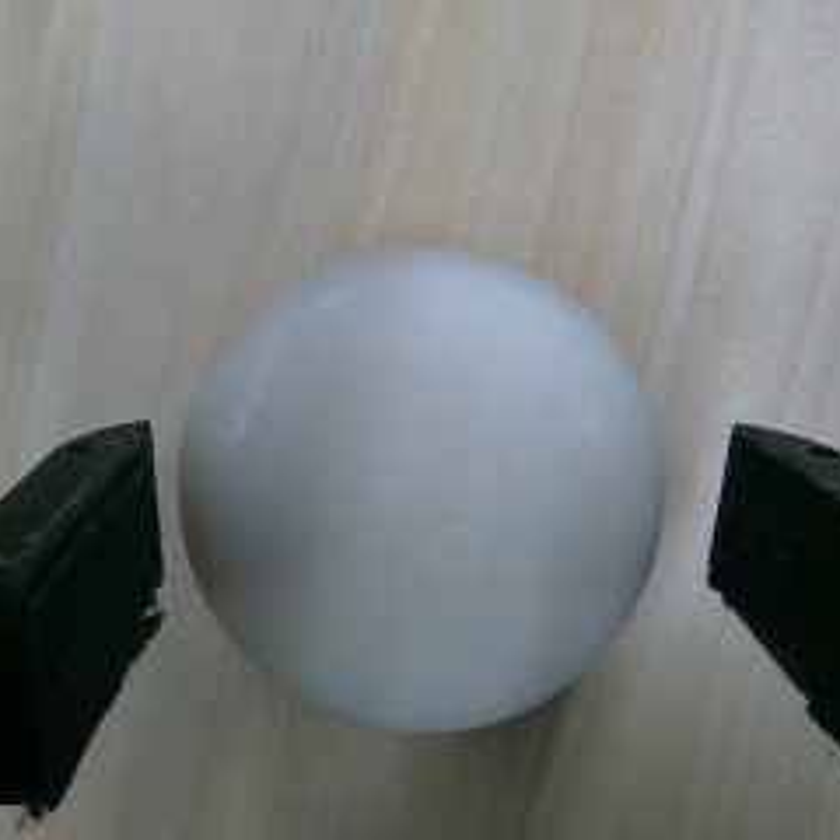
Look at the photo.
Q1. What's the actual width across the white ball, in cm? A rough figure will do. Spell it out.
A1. Six centimetres.

